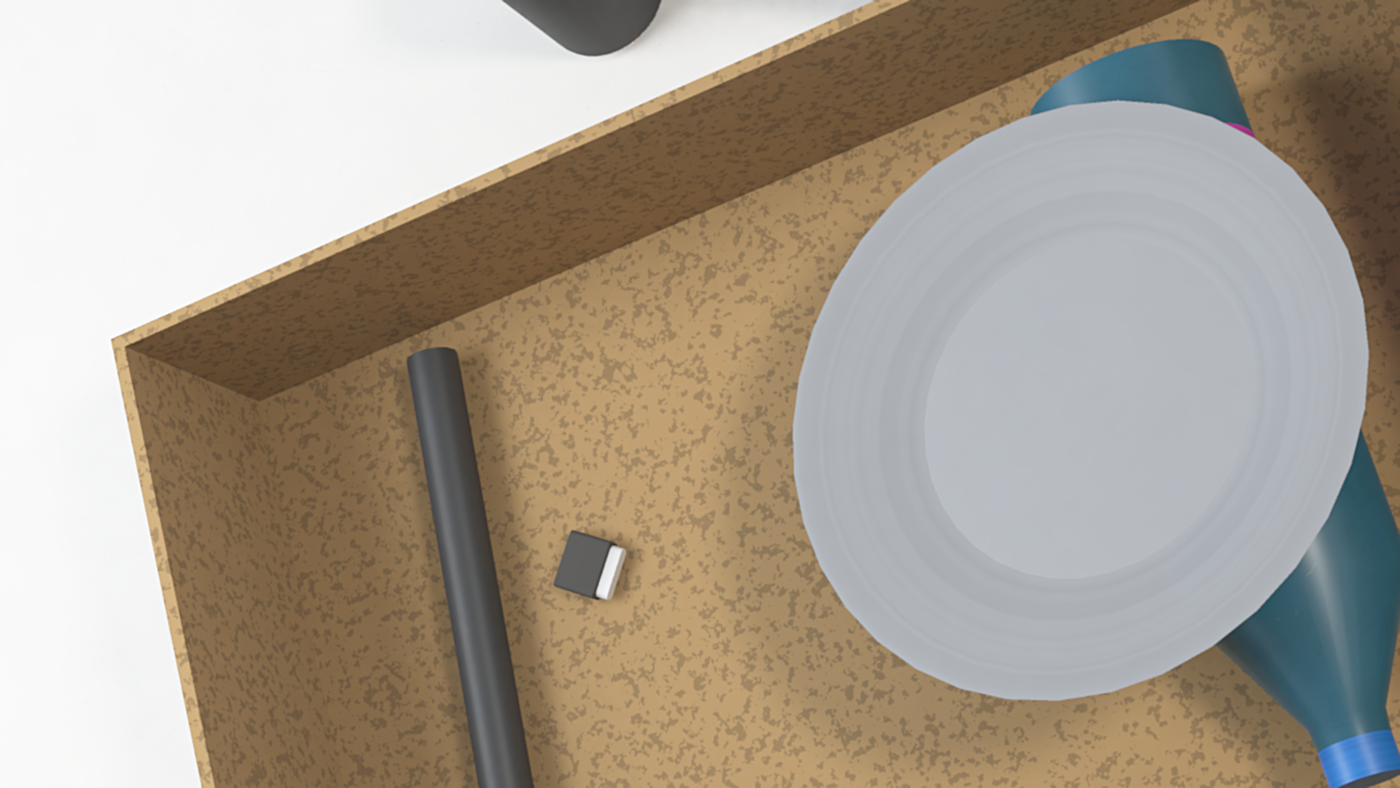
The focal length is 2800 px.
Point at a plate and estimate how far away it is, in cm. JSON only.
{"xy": [1080, 400], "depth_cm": 113.0}
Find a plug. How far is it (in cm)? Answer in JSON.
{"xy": [589, 566], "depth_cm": 129.5}
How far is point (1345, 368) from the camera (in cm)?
105.7
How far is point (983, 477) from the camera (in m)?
1.144
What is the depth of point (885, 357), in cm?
117.8
